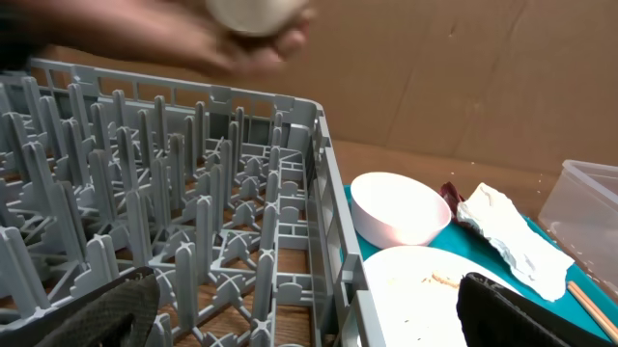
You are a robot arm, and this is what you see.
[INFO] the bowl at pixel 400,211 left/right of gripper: right
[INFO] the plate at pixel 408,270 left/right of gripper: right
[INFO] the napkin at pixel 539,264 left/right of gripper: right
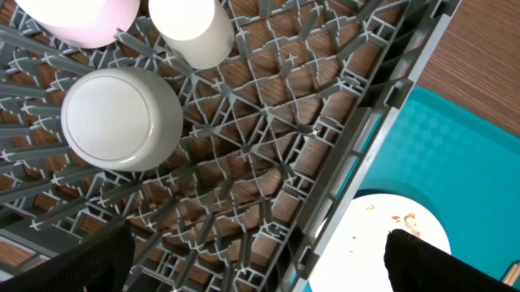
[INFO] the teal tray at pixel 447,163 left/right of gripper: right
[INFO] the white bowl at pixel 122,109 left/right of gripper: left
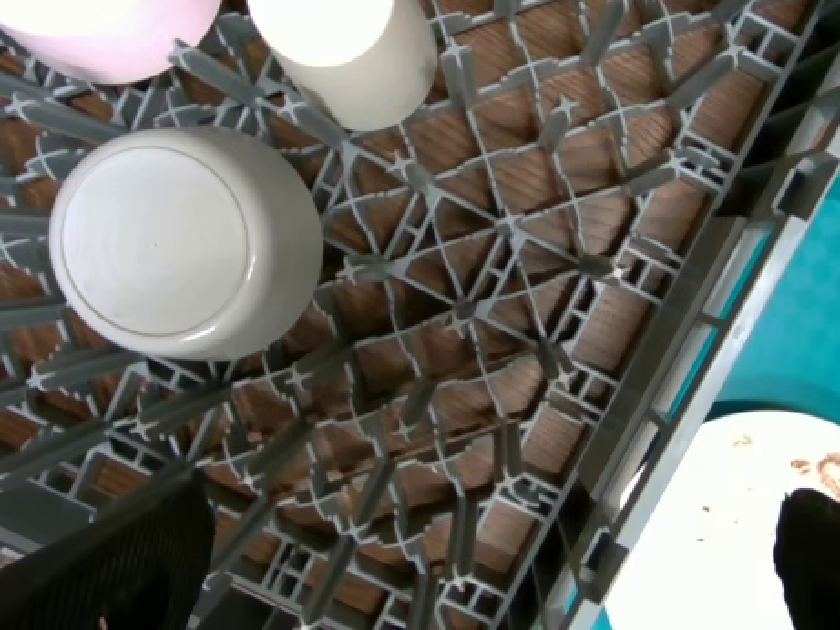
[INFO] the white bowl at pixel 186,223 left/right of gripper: left
